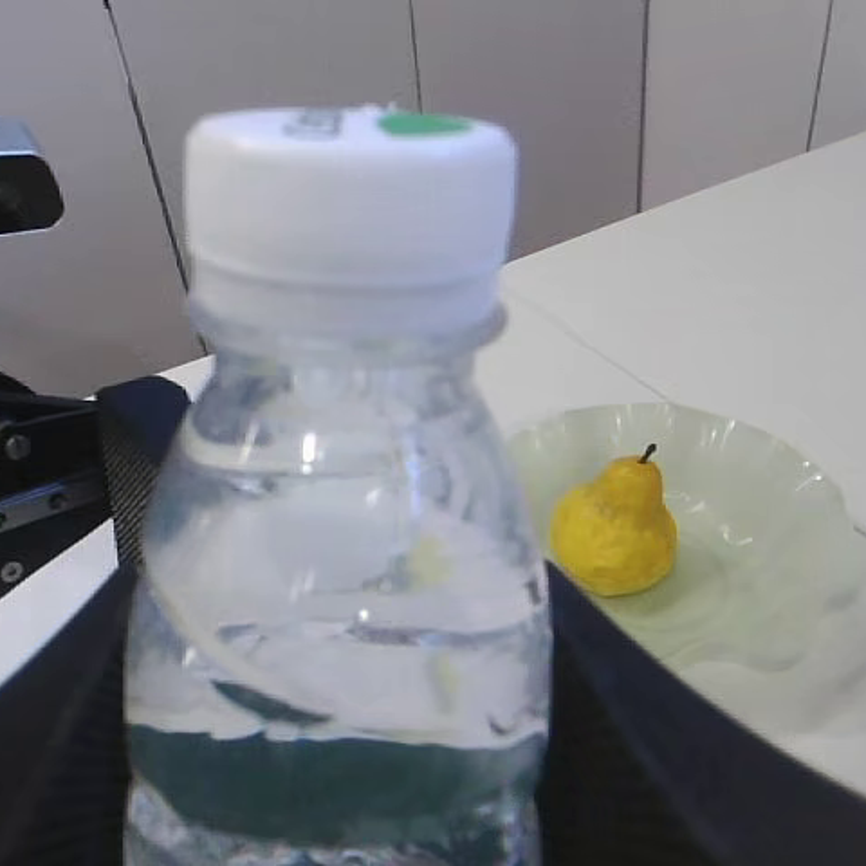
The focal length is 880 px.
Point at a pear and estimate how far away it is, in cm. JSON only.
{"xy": [614, 527], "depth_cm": 54.7}
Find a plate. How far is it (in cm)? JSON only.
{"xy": [731, 543], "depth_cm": 59.5}
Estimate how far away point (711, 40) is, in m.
1.376
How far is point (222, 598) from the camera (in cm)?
10.3
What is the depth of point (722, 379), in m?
0.756
